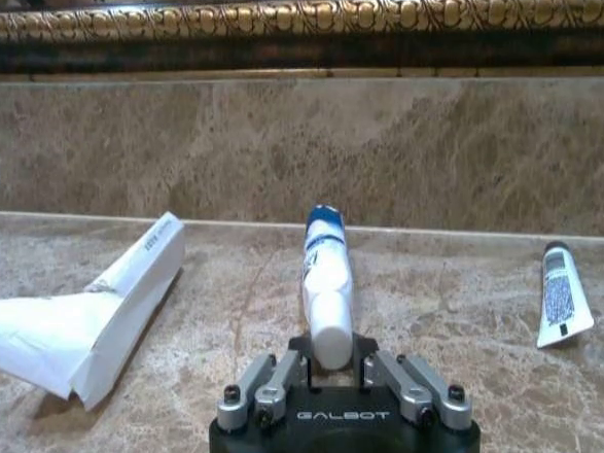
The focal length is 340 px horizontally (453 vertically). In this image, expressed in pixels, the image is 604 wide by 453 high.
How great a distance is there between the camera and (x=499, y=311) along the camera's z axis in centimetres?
24.9

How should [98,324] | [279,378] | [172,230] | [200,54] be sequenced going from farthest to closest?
[200,54], [172,230], [98,324], [279,378]

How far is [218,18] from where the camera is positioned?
34.3cm

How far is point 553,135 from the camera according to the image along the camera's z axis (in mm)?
321

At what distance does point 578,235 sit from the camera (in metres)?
0.335

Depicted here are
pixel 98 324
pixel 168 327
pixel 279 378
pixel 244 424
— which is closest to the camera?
pixel 244 424

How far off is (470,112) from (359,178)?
0.396 feet

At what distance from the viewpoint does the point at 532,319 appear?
240 mm

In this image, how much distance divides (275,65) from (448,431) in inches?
12.22

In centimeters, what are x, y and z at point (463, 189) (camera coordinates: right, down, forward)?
(17.0, -2.9, 34.6)

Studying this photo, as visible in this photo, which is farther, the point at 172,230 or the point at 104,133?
the point at 104,133

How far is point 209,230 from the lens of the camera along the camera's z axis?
0.385m

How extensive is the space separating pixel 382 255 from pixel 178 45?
268mm

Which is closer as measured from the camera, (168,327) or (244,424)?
(244,424)

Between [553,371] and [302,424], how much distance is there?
180 millimetres

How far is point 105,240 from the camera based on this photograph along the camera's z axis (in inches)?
14.82

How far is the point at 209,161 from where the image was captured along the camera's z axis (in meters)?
0.386

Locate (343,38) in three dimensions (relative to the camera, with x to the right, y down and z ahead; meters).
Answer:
(0.041, -0.139, 0.332)

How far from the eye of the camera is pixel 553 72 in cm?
31.2

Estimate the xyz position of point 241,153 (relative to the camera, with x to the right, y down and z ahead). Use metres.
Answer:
(-0.067, -0.061, 0.378)

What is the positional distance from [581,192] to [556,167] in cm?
3.4

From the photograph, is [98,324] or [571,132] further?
[571,132]

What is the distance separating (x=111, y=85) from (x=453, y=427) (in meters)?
0.422
